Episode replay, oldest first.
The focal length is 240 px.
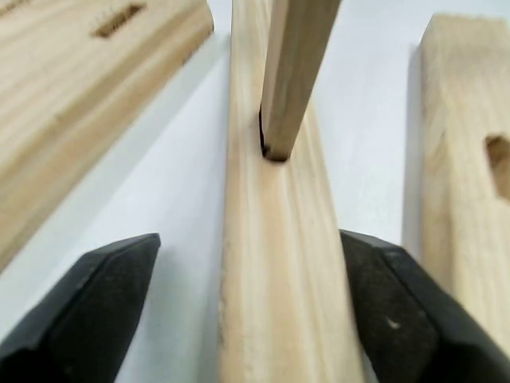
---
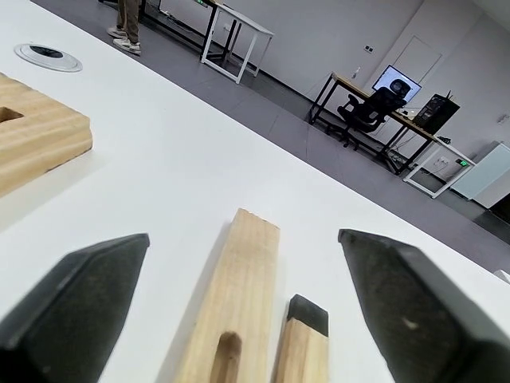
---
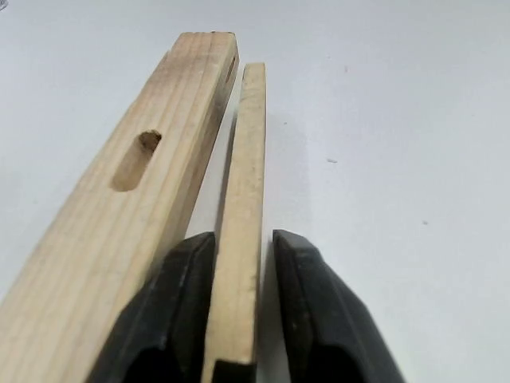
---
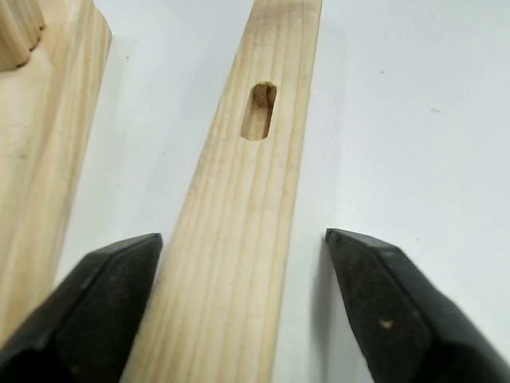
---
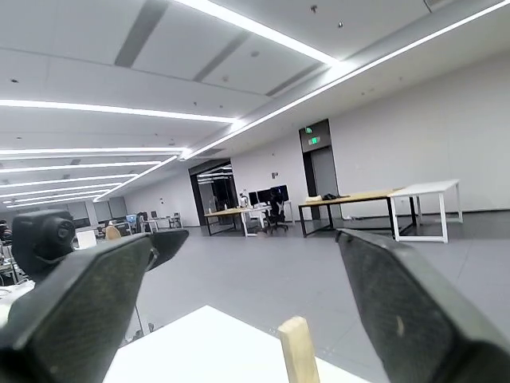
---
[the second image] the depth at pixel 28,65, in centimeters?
approximately 26.4cm
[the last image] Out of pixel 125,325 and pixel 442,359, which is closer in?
pixel 442,359
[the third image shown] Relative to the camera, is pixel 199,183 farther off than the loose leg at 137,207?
yes
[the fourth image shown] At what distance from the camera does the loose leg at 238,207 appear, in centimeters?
approximately 8.5cm
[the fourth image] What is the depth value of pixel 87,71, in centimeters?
approximately 13.2cm
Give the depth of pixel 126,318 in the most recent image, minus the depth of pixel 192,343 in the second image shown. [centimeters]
-3.7cm
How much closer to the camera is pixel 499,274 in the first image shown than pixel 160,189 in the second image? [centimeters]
13.8cm
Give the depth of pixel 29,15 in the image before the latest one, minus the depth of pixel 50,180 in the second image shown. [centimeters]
-5.5cm
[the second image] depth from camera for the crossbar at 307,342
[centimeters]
approximately 14.7cm
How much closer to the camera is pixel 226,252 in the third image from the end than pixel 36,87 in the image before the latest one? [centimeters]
3.4cm
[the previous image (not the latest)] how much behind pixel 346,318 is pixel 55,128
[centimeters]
approximately 2.0cm
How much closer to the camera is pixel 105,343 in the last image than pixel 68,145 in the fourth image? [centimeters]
4.9cm
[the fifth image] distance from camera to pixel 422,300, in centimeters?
approximately 5.6cm
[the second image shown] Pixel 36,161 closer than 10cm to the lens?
no
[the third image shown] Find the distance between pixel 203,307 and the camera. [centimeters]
approximately 7.4cm
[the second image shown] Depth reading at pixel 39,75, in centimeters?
approximately 26.1cm
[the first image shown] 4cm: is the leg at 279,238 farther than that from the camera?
yes
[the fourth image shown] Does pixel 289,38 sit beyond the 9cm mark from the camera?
yes
